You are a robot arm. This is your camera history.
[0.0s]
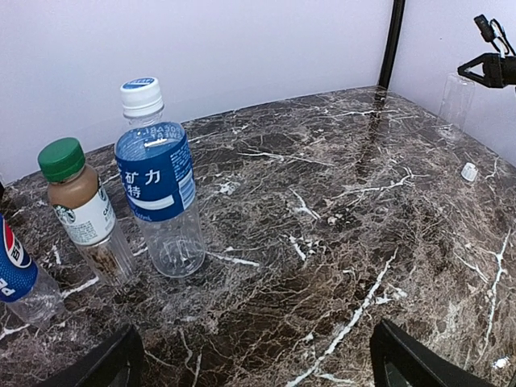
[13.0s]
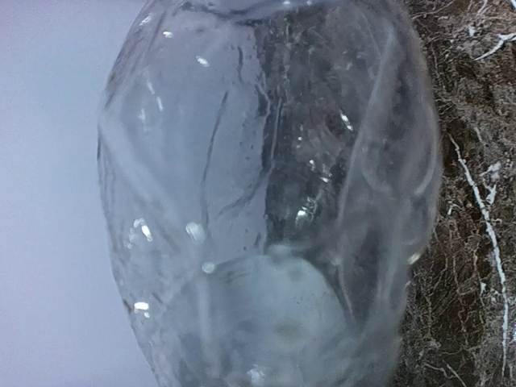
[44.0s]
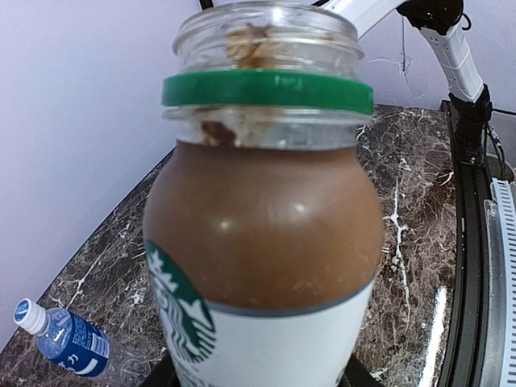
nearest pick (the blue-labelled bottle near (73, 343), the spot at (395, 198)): The blue-labelled bottle near (73, 343).
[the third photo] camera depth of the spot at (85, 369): 22.1 centimetres.
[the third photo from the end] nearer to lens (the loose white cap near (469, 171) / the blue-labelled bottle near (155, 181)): The blue-labelled bottle.
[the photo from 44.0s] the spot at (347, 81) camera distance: 4.5 centimetres.
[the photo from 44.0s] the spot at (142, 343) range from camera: 35.6 centimetres.
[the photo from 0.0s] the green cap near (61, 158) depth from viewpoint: 17.6 centimetres.
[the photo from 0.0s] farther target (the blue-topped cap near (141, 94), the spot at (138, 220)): The spot at (138, 220).
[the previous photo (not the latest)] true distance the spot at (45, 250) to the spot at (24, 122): 30.0 centimetres.
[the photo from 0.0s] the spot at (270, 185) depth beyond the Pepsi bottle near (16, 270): 23.7 centimetres.
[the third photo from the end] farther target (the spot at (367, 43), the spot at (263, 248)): The spot at (367, 43).
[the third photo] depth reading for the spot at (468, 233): 34.6 centimetres.
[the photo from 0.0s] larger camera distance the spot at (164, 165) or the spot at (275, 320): The spot at (275, 320).
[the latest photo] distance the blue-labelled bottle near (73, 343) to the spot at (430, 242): 48.7 centimetres.
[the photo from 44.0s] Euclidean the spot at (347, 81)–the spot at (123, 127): 70.5 centimetres.
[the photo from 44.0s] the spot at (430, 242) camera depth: 36.2 centimetres.
